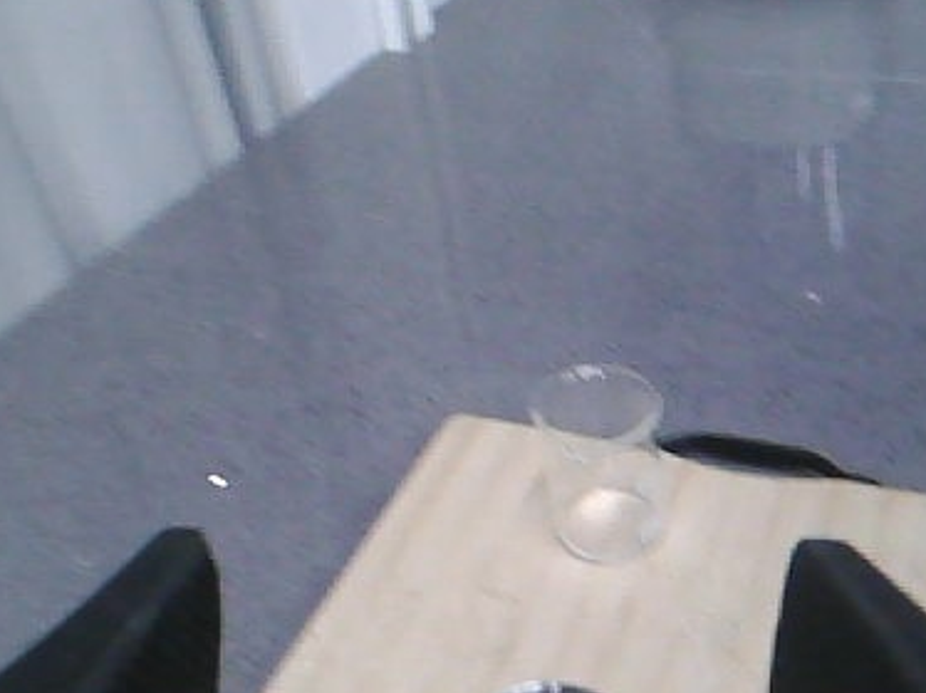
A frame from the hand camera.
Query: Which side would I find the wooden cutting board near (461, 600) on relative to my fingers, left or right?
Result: left
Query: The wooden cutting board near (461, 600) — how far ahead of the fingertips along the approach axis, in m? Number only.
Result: 0.300
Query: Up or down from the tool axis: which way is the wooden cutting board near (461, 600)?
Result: down
